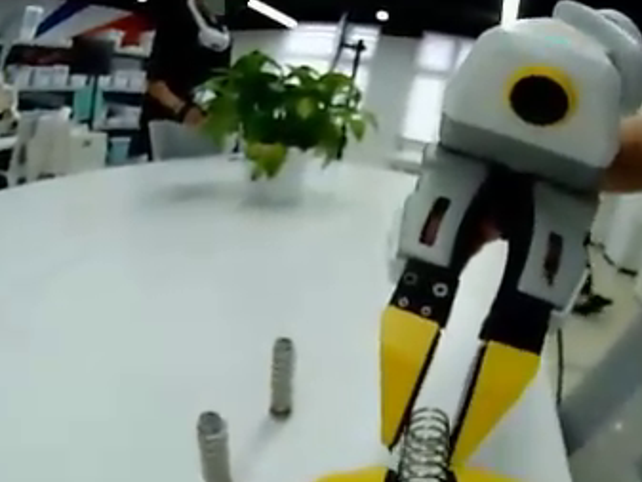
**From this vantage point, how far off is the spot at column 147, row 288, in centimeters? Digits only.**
42.1

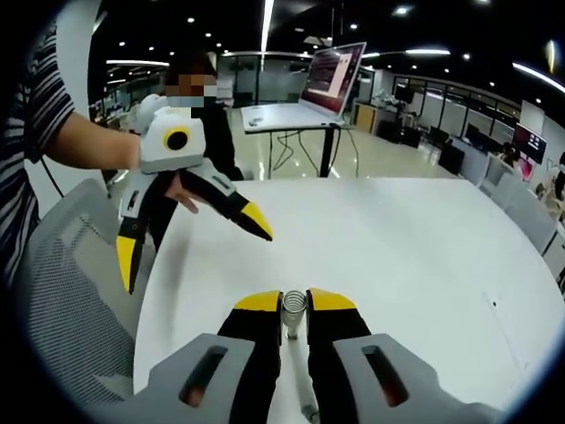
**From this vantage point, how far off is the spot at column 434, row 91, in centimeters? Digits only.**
294.3

